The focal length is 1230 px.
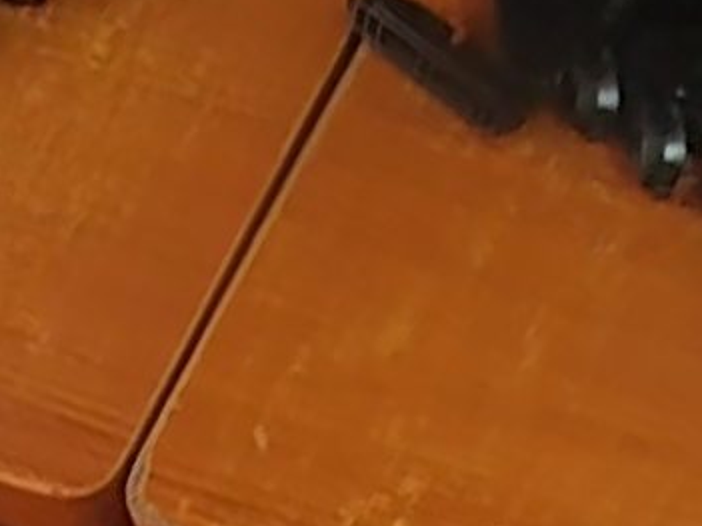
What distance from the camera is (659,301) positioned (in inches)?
16.02

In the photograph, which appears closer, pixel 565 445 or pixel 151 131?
pixel 565 445

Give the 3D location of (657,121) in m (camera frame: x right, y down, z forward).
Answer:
(0.110, -0.051, 0.440)

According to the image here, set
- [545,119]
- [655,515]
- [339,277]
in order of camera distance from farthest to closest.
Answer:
[545,119]
[339,277]
[655,515]

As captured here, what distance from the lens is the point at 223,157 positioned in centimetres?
43.9

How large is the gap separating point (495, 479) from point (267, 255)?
0.109 meters

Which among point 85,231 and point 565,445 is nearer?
point 565,445

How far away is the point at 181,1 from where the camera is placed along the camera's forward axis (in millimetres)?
486

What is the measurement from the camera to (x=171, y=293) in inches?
15.93

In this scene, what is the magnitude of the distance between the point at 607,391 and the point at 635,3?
15.7 centimetres

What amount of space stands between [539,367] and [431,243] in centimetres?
5.8

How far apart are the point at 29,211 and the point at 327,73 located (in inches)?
4.76

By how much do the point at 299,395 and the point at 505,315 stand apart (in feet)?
0.240

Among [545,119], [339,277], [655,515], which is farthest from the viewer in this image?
[545,119]

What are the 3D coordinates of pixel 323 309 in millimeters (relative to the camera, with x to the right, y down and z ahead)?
(-9, 15, 400)

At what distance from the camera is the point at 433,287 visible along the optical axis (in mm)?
406

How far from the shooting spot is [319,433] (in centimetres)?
37.5

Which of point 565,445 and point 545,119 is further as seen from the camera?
point 545,119

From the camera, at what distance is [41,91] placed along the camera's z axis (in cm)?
45.9

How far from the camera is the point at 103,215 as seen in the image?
16.72 inches

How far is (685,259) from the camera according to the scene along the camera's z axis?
418 millimetres

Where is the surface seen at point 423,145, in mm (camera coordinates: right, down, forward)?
(26, -42, 443)

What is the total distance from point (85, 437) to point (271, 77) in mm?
158
